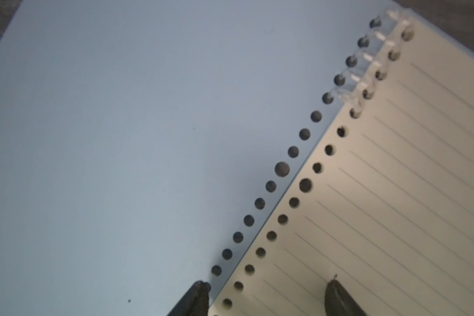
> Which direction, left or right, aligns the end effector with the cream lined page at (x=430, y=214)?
Right.
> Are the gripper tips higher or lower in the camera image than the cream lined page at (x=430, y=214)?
Lower.
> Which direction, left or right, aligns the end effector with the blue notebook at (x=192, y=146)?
Left.
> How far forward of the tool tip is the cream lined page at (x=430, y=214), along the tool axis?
1.5 cm.
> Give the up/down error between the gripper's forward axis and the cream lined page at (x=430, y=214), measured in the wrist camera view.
3.0 cm up.
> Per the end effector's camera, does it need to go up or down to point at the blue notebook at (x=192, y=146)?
Up.
